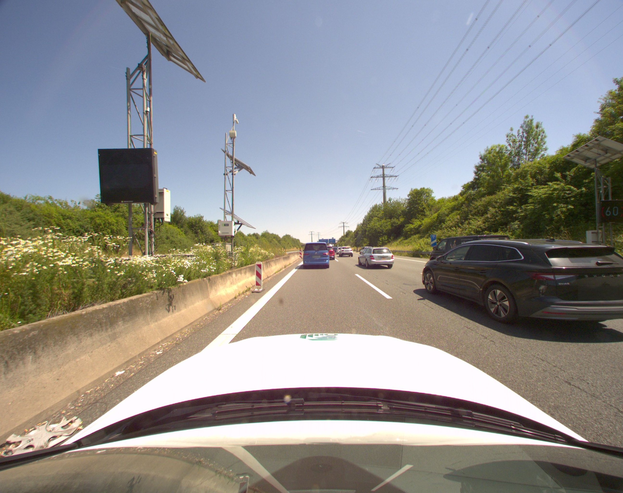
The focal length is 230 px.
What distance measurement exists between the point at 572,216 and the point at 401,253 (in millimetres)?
20990

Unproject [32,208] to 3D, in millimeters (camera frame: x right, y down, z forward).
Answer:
(-28902, -3667, 23743)

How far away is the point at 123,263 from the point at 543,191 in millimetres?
25331

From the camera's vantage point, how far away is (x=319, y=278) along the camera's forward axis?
37.0ft

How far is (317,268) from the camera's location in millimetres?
16555

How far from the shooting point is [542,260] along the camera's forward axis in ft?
12.7

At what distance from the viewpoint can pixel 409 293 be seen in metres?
7.36

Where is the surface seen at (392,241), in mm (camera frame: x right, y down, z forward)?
(18510, -942, 56278)

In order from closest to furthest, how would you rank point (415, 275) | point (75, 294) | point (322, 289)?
point (75, 294)
point (322, 289)
point (415, 275)

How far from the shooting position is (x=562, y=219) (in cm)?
1656

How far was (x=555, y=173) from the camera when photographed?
1984cm

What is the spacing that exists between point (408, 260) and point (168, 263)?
22381 mm

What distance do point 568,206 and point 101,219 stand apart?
46224mm

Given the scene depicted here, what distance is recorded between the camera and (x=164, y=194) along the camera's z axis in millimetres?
5552

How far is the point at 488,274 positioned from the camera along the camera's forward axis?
15.7ft

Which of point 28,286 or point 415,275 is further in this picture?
point 415,275

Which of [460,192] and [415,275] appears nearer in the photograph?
[415,275]

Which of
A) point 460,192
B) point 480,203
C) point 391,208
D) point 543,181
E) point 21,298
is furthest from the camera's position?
point 391,208

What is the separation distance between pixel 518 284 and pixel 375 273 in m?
8.99

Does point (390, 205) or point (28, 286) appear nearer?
point (28, 286)

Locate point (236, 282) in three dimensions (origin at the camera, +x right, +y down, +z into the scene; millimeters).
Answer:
(-2616, 1207, 7644)

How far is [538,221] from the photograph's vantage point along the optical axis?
18273mm

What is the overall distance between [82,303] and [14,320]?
0.70m
